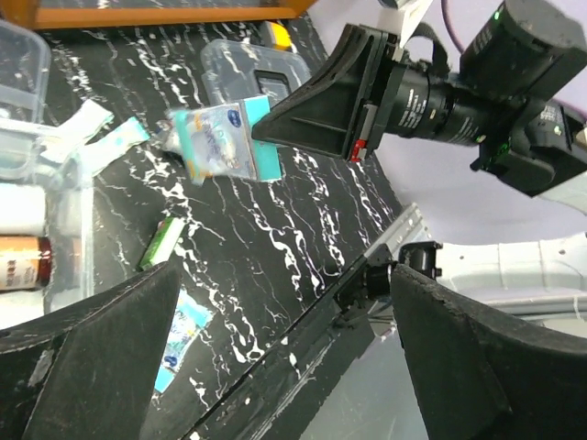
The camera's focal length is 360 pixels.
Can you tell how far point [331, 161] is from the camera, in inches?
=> Maybe 26.9 inches.
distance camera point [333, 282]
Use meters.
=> I'd say 0.602 meters.
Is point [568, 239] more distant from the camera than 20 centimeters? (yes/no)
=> yes
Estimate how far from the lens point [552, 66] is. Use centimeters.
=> 25.1 centimeters or so.
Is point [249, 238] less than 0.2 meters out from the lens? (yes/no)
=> no
